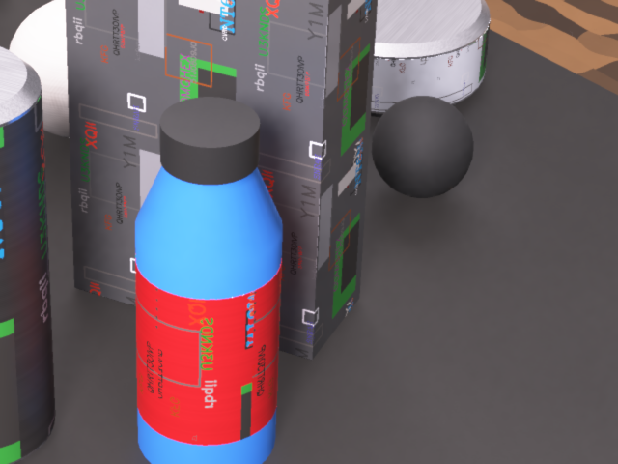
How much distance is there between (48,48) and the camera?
80.0cm

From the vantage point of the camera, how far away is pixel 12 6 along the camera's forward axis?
0.93m

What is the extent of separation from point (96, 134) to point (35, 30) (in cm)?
11.5

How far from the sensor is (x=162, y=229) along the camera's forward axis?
2.025 ft

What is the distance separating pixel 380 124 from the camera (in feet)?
2.60

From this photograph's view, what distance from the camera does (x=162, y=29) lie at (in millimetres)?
671

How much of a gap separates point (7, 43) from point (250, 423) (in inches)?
12.07

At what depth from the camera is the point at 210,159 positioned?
603 millimetres

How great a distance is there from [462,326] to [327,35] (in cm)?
14.1

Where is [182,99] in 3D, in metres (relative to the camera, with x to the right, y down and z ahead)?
(-0.042, -0.044, 0.682)

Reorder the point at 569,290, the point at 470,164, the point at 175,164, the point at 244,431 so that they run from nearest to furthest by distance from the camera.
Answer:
the point at 175,164 < the point at 244,431 < the point at 569,290 < the point at 470,164

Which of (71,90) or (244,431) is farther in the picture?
(71,90)

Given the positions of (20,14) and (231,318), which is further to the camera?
(20,14)

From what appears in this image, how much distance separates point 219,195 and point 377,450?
117 mm

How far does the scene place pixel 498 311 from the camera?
74.5 centimetres

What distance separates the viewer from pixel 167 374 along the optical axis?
2.104 ft

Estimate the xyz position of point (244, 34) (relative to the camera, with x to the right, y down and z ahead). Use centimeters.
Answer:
(-2.1, -6.3, 65.8)
